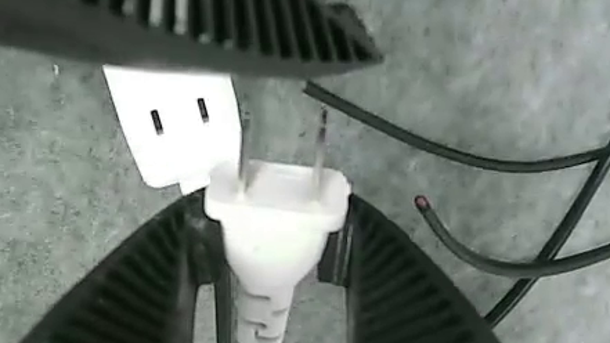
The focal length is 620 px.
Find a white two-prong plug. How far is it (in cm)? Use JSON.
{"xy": [275, 190], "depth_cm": 11.1}
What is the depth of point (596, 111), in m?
0.210
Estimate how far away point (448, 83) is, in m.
0.195
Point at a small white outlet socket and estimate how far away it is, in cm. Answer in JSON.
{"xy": [172, 123], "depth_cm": 15.8}
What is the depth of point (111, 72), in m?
0.151
